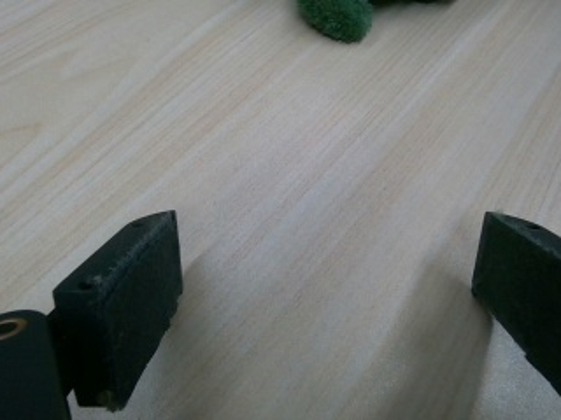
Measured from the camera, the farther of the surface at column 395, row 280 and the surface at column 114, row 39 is the surface at column 114, row 39.
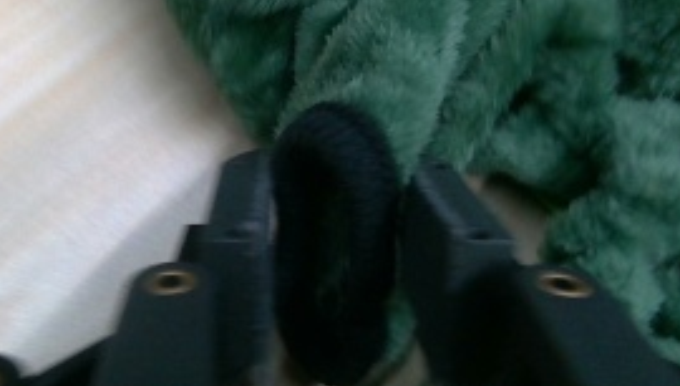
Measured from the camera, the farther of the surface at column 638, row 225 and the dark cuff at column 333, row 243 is the surface at column 638, row 225.
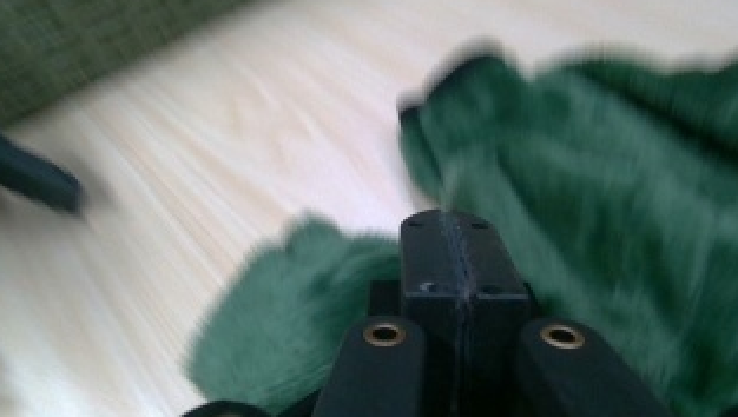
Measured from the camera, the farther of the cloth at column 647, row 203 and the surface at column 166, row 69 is the surface at column 166, row 69.
